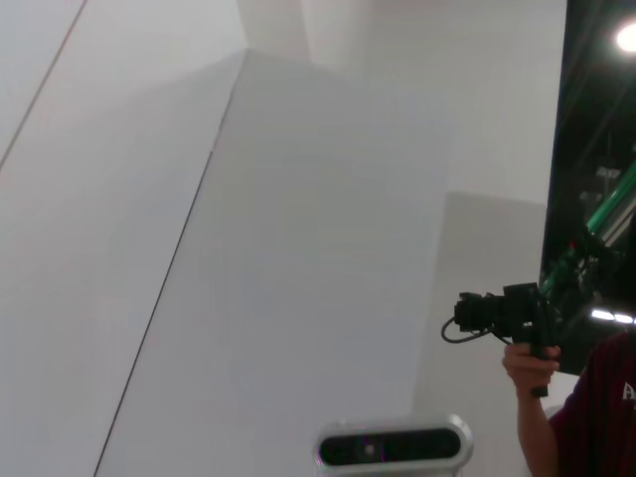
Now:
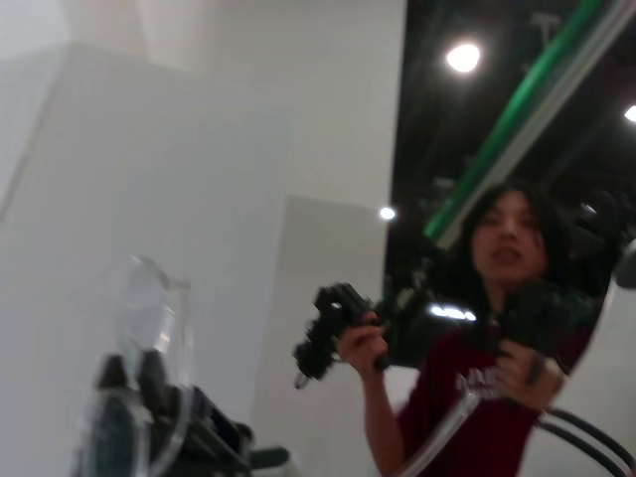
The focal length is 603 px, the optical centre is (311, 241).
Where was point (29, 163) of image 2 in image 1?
[213, 163]
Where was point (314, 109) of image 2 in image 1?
[468, 100]
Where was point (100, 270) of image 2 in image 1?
[273, 260]
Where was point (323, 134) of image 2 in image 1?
[477, 125]
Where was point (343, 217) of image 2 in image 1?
[497, 210]
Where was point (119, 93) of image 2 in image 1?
[289, 96]
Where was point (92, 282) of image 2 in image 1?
[266, 271]
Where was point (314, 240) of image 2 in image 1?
[465, 235]
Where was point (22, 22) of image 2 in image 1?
[210, 36]
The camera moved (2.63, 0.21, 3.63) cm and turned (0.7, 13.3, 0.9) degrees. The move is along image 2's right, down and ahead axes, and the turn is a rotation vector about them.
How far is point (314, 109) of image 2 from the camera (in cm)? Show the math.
Match in image 1: (468, 100)
Lens distortion: small
Corrected for the turn = (468, 100) rotated by (-0.7, -13.3, -0.9) degrees = (322, 111)
Disparity in x = 322 - 314 = 8 px, too small to triangulate
Depth ≈ 232.0 cm
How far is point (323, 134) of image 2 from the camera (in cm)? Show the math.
Match in image 1: (477, 125)
Lens distortion: small
Corrected for the turn = (477, 125) rotated by (-0.7, -13.3, -0.9) degrees = (331, 135)
Disparity in x = 331 - 323 = 8 px, too small to triangulate
Depth ≈ 227.1 cm
